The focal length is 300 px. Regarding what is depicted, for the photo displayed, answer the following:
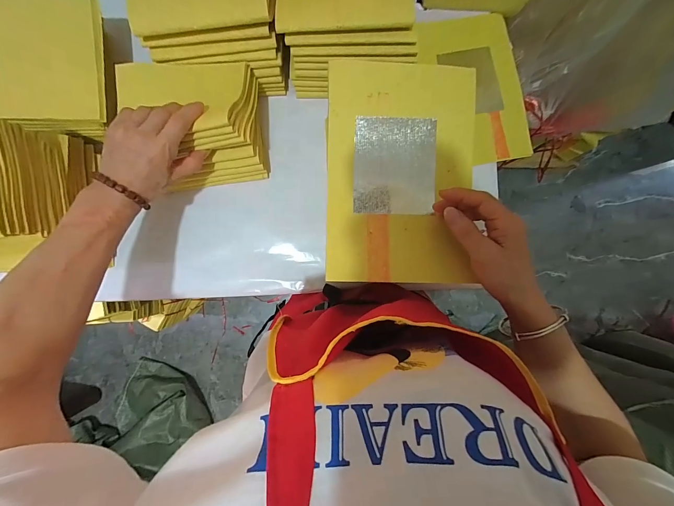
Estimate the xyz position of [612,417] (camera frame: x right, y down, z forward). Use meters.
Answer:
(0.250, 0.150, 0.269)

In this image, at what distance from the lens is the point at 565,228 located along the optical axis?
4.691 ft

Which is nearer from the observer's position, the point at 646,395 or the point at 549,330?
the point at 549,330

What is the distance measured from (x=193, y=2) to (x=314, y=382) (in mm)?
421

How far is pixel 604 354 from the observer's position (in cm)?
111.8

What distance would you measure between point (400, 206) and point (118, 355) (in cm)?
147.0

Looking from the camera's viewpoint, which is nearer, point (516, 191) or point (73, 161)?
point (73, 161)

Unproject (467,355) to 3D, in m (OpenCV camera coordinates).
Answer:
(0.097, 0.076, 0.219)

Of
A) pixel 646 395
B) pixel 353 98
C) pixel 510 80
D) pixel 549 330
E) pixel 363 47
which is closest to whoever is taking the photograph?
pixel 549 330

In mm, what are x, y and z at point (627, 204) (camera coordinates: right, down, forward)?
(1422, -239, 1447)

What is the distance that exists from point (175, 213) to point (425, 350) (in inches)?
15.13

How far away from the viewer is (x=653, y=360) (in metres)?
1.082

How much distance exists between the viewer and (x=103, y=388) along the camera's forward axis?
1263mm

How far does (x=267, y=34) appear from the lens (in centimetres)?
35.0

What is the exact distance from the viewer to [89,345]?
125.3 cm

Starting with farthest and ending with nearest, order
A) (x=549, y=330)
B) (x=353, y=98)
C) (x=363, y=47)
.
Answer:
(x=363, y=47)
(x=353, y=98)
(x=549, y=330)

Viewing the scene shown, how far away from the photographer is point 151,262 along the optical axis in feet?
1.392

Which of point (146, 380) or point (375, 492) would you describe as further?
point (146, 380)

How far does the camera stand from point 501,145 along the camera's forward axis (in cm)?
45.1

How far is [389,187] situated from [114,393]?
153.7 cm

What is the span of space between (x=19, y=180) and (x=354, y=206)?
13.76 inches

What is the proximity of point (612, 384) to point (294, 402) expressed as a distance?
46.95 inches

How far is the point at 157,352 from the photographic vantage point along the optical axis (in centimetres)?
127.0
